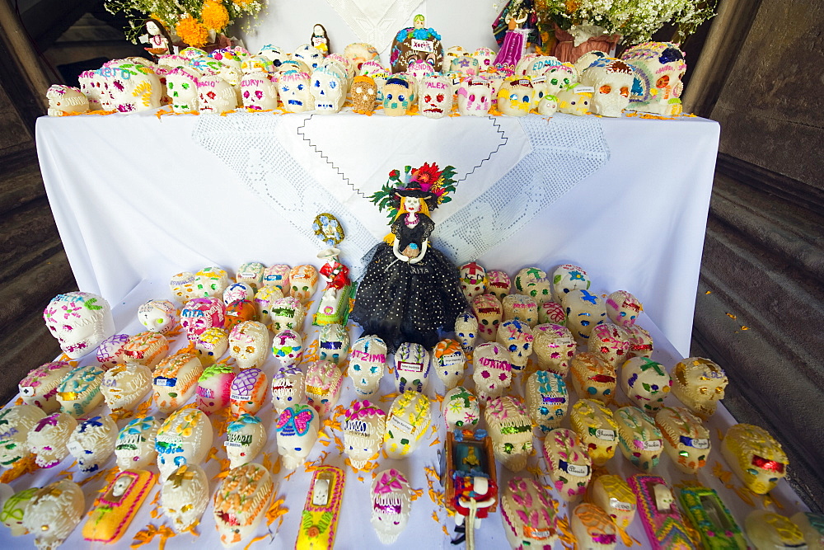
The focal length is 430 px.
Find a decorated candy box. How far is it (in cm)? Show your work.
Pixel: (118, 505)
Edge pixels: (91, 540), (147, 470)
Span in pixels = √((147 − 91)² + (540 − 470)²) = 90 px
Actual span ≈ 11.0 cm
Depth = focal length × actual span / span in pixels = 430 × 11.0 / 90 = 52.6 cm
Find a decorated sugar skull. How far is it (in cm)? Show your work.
Pixel: (509, 431)
Edge pixels: (502, 397), (518, 471)
Span in pixels = √((518 − 502)² + (471 − 397)²) = 76 px
Actual span ≈ 10.2 cm
Depth = focal length × actual span / span in pixels = 430 × 10.2 / 76 = 57.7 cm
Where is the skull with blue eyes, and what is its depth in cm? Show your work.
Pixel: (367, 364)
Edge pixels: (363, 394), (371, 336)
Span in pixels = √((371 − 363)² + (394 − 336)²) = 59 px
Actual span ≈ 9.3 cm
Depth = focal length × actual span / span in pixels = 430 × 9.3 / 59 = 67.8 cm
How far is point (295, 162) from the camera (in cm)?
78.5
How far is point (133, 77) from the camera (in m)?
0.770
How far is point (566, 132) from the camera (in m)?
0.746
